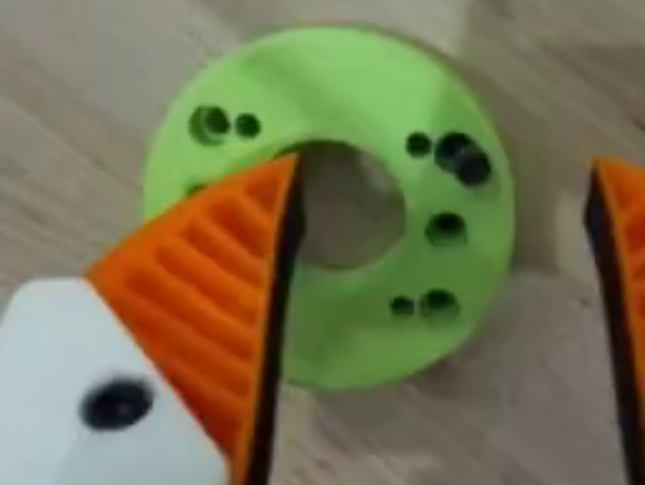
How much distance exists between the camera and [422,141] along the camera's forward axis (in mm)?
211

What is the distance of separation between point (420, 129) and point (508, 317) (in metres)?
0.060

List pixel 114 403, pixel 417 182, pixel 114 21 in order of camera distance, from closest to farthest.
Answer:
1. pixel 114 403
2. pixel 417 182
3. pixel 114 21

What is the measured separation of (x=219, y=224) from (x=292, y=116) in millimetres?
55

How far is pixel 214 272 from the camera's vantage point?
151 mm

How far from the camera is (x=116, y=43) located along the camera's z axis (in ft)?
0.759

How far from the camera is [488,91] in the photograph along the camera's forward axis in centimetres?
22.0

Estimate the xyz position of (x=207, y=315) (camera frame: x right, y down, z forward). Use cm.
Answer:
(-1.7, 1.1, 14.2)

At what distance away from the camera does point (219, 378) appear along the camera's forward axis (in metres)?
0.131

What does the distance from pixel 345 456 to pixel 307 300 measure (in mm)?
55

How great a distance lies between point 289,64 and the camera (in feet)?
0.680

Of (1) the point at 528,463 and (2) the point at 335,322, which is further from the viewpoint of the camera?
(1) the point at 528,463

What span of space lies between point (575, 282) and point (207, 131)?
0.325 ft

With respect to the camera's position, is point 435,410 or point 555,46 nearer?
point 555,46

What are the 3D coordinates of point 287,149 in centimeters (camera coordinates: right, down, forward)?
(-0.8, -2.2, 21.8)

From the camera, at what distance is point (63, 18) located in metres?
0.231

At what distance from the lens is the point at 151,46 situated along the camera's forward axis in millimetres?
230

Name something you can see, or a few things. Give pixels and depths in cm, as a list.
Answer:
- green disc [335, 209]: 23.4 cm
